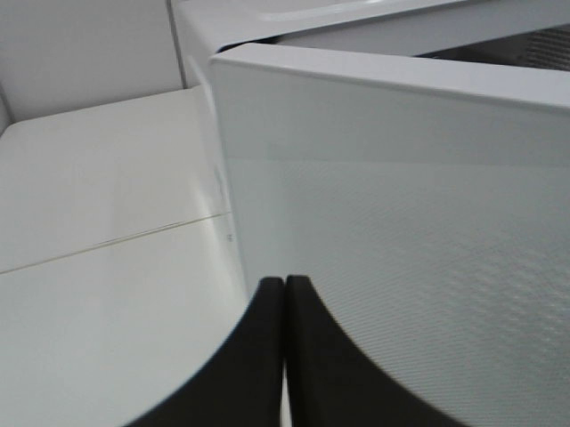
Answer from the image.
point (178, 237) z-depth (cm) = 53
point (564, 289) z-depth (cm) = 16
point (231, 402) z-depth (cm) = 6
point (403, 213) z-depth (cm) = 20
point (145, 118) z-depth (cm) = 83
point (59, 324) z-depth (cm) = 45
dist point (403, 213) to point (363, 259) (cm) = 4
